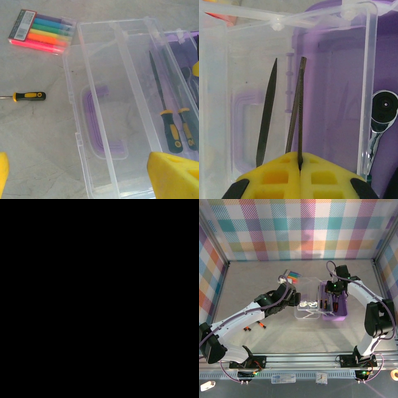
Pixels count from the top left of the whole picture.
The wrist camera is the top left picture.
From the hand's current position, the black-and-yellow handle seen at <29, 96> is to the left.
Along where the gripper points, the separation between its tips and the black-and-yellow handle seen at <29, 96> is 8 in.
